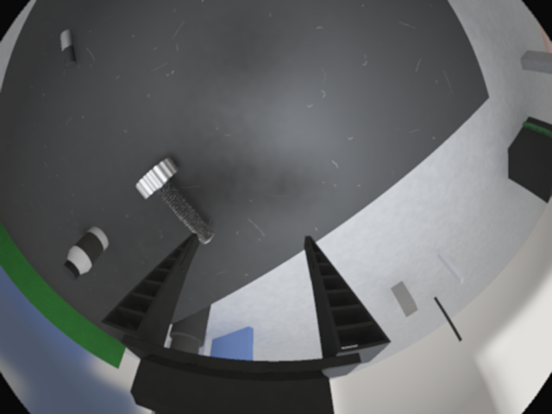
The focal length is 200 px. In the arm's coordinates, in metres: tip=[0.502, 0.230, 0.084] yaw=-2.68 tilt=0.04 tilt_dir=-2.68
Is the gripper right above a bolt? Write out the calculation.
Bolt: at (173, 198)
Spot straight below the gripper: (254, 198)
Error right in the image ≈ -0.085 m
Error up in the image ≈ 0.016 m
Image right, in the arm's axes = (cos(yaw), sin(yaw)) = (cos(-2.68), sin(-2.68)) = (-0.895, -0.445)
Image up, in the arm's axes = (-sin(yaw), cos(yaw)) = (0.445, -0.895)
Move = error right × image right + error up × image up = -0.085 × (-0.895, -0.445) + 0.016 × (0.445, -0.895) = (0.083, 0.024) m
Goal = tip + move = (0.502, 0.230) + (0.083, 0.024) = (0.585, 0.254) m
Length of the move = √(0.083² + 0.024²) = 0.086 m
Lined up (within 0.02 m)? 0.086 ≥ 0.02, so no
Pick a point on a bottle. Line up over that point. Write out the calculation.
Bottle: at (84, 253)
Spot straight below the gripper: (254, 198)
Error right in the image ≈ -0.261 m
Error up in the image ≈ -0.059 m
Image right, in the arm's axes = (cos(yaw), sin(yaw)) = (cos(-2.68), sin(-2.68)) = (-0.895, -0.445)
Image up, in the arm's axes = (-sin(yaw), cos(yaw)) = (0.445, -0.895)
Move = error right × image right + error up × image up = -0.261 × (-0.895, -0.445) + (-0.059) × (0.445, -0.895) = (0.207, 0.169) m
Goal = tip + move = (0.502, 0.230) + (0.207, 0.169) = (0.709, 0.399) m
Length of the move = √(0.207² + 0.169²) = 0.267 m
Lined up before moving (within 0.02 m)? 0.267 ≥ 0.02, so no
